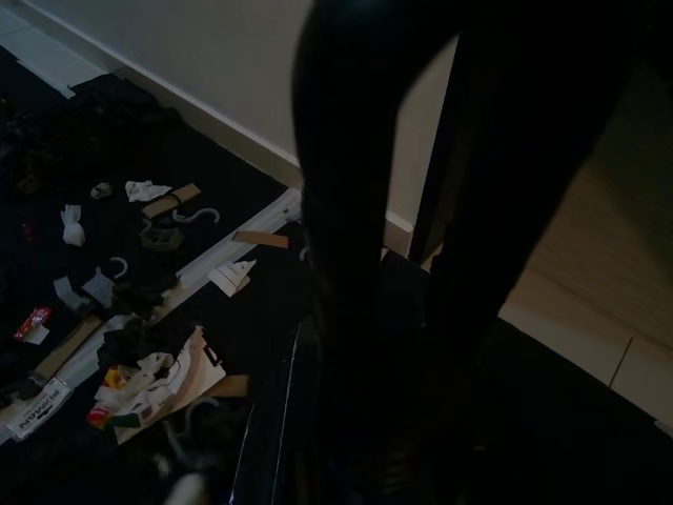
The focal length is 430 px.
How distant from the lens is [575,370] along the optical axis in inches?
29.61

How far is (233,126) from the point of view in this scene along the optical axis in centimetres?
101.3

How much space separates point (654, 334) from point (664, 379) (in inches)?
3.68

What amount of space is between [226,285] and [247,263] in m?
0.063

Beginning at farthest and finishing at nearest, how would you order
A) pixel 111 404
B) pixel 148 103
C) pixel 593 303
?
pixel 148 103
pixel 593 303
pixel 111 404

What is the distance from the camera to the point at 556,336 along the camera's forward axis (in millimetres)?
793

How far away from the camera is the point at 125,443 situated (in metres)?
0.643

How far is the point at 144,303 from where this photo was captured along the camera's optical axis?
0.773 metres

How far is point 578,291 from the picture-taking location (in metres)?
0.867

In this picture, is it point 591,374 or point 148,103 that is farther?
point 148,103

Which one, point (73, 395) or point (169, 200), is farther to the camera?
point (169, 200)

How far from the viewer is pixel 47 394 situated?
0.692 m

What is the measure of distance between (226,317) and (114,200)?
42.5 centimetres

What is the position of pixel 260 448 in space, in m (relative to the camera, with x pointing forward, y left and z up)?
(0.064, 0.012, -0.030)

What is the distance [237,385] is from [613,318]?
0.719 meters

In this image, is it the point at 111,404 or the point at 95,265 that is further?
the point at 95,265

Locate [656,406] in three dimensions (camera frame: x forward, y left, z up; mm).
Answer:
(715, -541, -263)

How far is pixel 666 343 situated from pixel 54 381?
1095mm

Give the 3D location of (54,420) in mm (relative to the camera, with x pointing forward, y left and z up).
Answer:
(667, 447, -268)

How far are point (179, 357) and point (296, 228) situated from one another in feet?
1.157

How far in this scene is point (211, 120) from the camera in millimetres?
1056

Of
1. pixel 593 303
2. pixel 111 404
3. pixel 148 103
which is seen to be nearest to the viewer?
pixel 111 404

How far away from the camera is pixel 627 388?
73.4 cm
